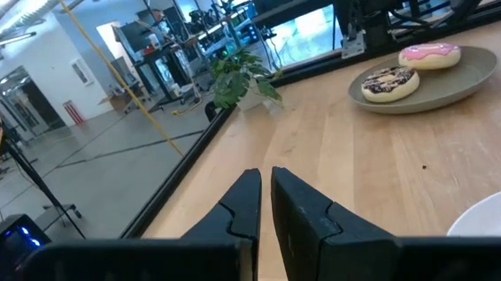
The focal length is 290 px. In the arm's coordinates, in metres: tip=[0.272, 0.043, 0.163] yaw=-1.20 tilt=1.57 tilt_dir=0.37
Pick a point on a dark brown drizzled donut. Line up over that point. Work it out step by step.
Dark brown drizzled donut: at (386, 82)
Spot straight below the gripper: below the image
Offset right in the image ≈ 0.193 m
Offset up in the image ≈ 0.341 m
Image right, in the arm's axes = (cos(yaw), sin(yaw)) = (cos(-1.20), sin(-1.20)) = (0.362, -0.932)
Image up, in the arm's axes = (-sin(yaw), cos(yaw)) = (0.932, 0.362)
Move = offset right × image right + offset up × image up = 0.193 × (0.362, -0.932) + 0.341 × (0.932, 0.362) = (0.388, -0.056) m
Goal = tip + move = (0.272, 0.043) + (0.388, -0.056) = (0.660, -0.013) m
Length of the move = √(0.388² + (-0.056)²) = 0.392 m
Lined up already (within 0.02 m)? 0.392 ≥ 0.02, so no
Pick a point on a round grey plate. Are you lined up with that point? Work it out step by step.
Round grey plate: at (463, 87)
Spot straight below the gripper: below the image
Offset right in the image ≈ 0.263 m
Offset up in the image ≈ 0.280 m
Image right, in the arm's axes = (cos(yaw), sin(yaw)) = (cos(-1.20), sin(-1.20)) = (0.362, -0.932)
Image up, in the arm's axes = (-sin(yaw), cos(yaw)) = (0.932, 0.362)
Move = offset right × image right + offset up × image up = 0.263 × (0.362, -0.932) + 0.280 × (0.932, 0.362) = (0.356, -0.144) m
Goal = tip + move = (0.272, 0.043) + (0.356, -0.144) = (0.628, -0.101) m
Length of the move = √(0.356² + (-0.144)²) = 0.384 m
Lined up (within 0.02 m)? 0.384 ≥ 0.02, so no
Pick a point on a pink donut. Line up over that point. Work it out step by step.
Pink donut: at (429, 54)
Spot straight below the gripper: below the image
Offset right in the image ≈ 0.264 m
Offset up in the image ≈ 0.344 m
Image right, in the arm's axes = (cos(yaw), sin(yaw)) = (cos(-1.20), sin(-1.20)) = (0.362, -0.932)
Image up, in the arm's axes = (-sin(yaw), cos(yaw)) = (0.932, 0.362)
Move = offset right × image right + offset up × image up = 0.264 × (0.362, -0.932) + 0.344 × (0.932, 0.362) = (0.416, -0.122) m
Goal = tip + move = (0.272, 0.043) + (0.416, -0.122) = (0.688, -0.079) m
Length of the move = √(0.416² + (-0.122)²) = 0.434 m
Lined up already (within 0.02 m)? 0.434 ≥ 0.02, so no
